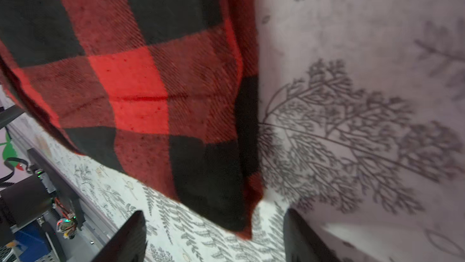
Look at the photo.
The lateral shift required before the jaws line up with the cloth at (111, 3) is 3.7cm left.
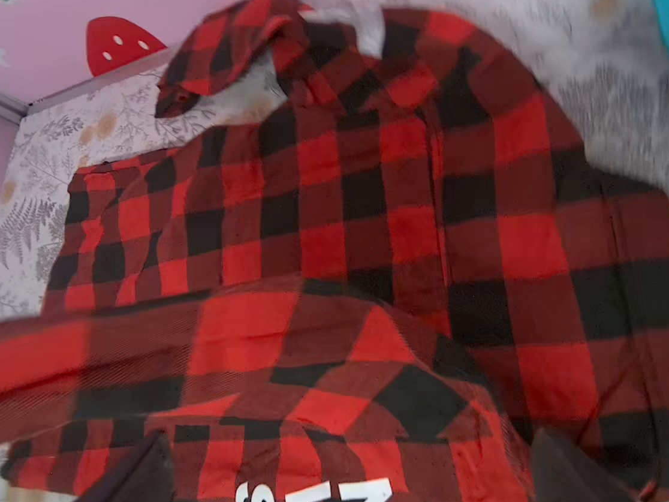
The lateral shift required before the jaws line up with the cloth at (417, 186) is 5.6cm right.
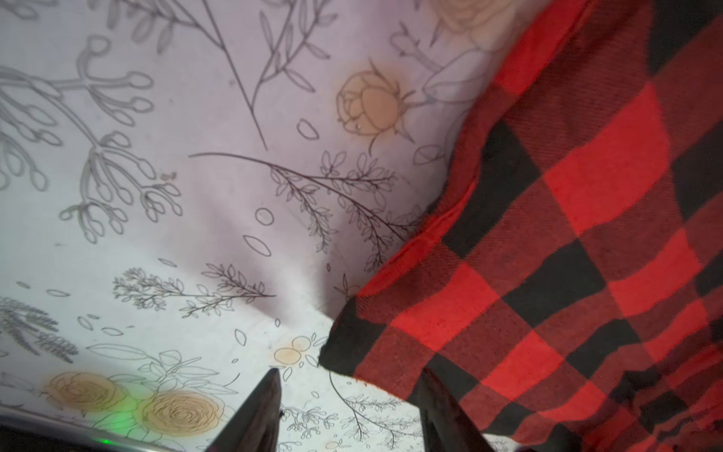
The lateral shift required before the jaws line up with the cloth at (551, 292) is 9.6cm right.
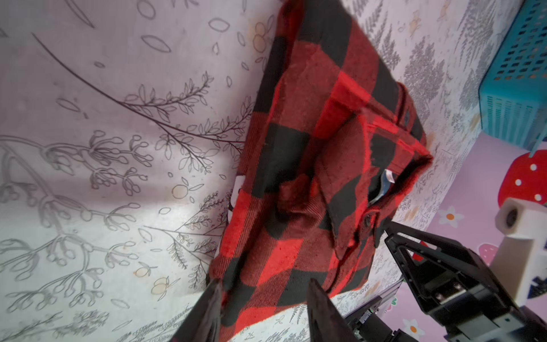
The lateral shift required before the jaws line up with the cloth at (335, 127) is 4.5cm right.
